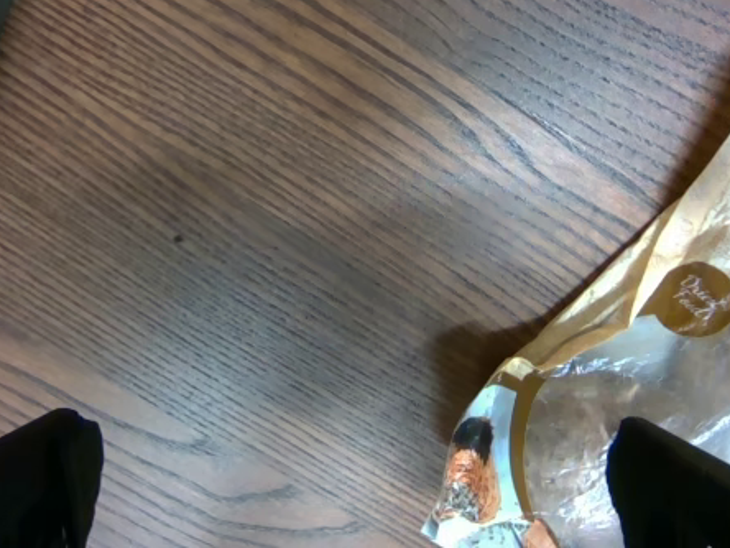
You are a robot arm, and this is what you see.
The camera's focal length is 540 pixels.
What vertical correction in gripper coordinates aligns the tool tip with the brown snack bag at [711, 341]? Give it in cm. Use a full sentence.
The up/down offset of the brown snack bag at [711, 341] from the tool axis, in the gripper frame, is 2.2 cm down.
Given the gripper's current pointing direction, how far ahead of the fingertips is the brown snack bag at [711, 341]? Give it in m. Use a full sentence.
The approach-axis offset between the TCP and the brown snack bag at [711, 341] is 0.061 m.
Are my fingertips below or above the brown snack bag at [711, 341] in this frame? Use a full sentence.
In the frame, the fingertips are below the brown snack bag at [711, 341].
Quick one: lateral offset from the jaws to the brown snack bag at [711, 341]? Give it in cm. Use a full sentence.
Centering the tool tip on the brown snack bag at [711, 341] calls for a sideways translation of 10.9 cm right.
